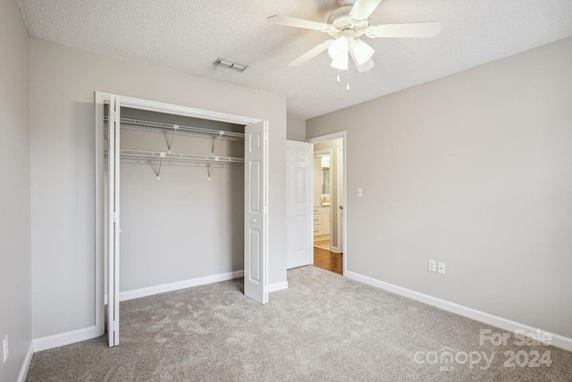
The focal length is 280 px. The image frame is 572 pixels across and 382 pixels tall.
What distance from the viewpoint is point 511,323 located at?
263 cm

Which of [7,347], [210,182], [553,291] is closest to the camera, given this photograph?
[7,347]

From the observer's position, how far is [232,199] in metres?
4.18

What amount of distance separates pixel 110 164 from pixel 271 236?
2.01 metres

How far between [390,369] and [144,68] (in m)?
3.42

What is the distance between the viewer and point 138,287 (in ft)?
11.2

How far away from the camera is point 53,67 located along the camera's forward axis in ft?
7.90

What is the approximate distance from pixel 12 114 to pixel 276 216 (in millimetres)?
2633

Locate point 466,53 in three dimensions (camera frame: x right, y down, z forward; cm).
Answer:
(164, -125, 258)

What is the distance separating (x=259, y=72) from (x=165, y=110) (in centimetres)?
106

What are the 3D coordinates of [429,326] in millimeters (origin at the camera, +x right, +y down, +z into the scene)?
(1362, 1289, 2699)

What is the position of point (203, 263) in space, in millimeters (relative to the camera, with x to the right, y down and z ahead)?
(-1137, 996, 3912)

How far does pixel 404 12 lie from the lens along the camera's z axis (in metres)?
2.00

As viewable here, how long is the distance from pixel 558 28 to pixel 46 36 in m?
4.05

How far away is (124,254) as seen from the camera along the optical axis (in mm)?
3352

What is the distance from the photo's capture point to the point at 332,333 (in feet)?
8.43

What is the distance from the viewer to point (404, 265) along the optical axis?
139 inches

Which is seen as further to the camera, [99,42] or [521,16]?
[99,42]

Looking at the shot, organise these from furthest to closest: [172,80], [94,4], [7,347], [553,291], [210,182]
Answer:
[210,182] > [172,80] > [553,291] > [94,4] > [7,347]

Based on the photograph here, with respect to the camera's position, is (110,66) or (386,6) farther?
(110,66)

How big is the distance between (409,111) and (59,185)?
3726 mm

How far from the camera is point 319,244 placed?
6875mm

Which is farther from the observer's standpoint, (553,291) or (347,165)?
(347,165)
